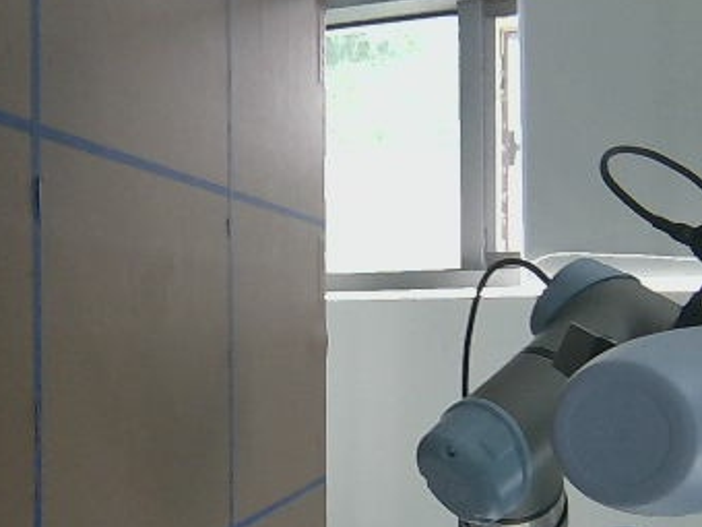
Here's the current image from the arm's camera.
1. Quick one: the point at (246, 133) or the point at (73, 112), which is farther out from the camera?
The point at (246, 133) is further away.
2. Tell me how far into the scene the point at (166, 135) sits, measured from the camera. Report lengths in centimetres.
Approximately 95.3 centimeters.
3. how much farther is the point at (195, 453) compared to the point at (15, 211)
Report lengths in centimetres.
The point at (195, 453) sits 30.2 centimeters further back.
4. Not the pixel distance, the real one: how far is the point at (195, 453) from the point at (696, 120) in centimetres?
That's roughly 183.0 centimeters.
5. How far is the point at (157, 13) from me, looking through this camera in centimetres?
94.7 centimeters or so.
6. Find the distance between the point at (73, 112) and the point at (157, 13). Report lengths in centimetres.
The distance is about 20.5 centimeters.
7. I want to know how far the point at (696, 120) is from the camera. Report lengths in centimetres.
Roughly 243.5 centimeters from the viewpoint.
